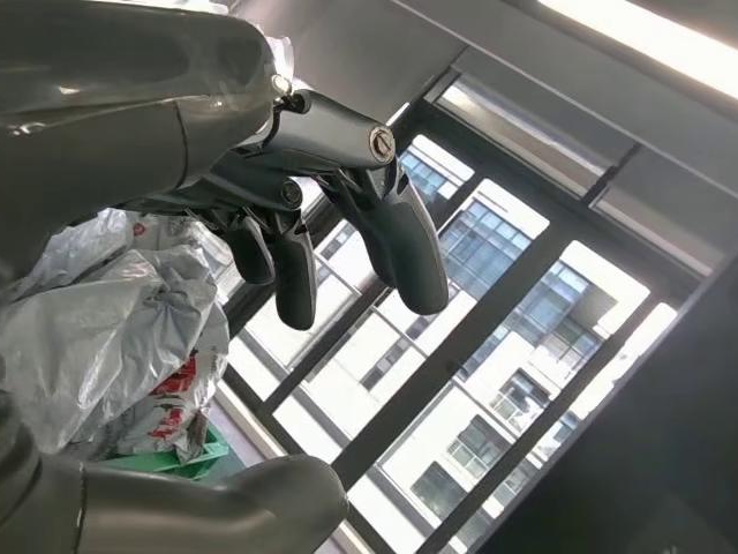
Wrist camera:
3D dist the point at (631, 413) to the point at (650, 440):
13 mm
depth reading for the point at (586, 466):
236 mm
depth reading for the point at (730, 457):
224 mm
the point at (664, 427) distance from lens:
232 mm
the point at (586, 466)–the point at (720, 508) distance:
54 mm
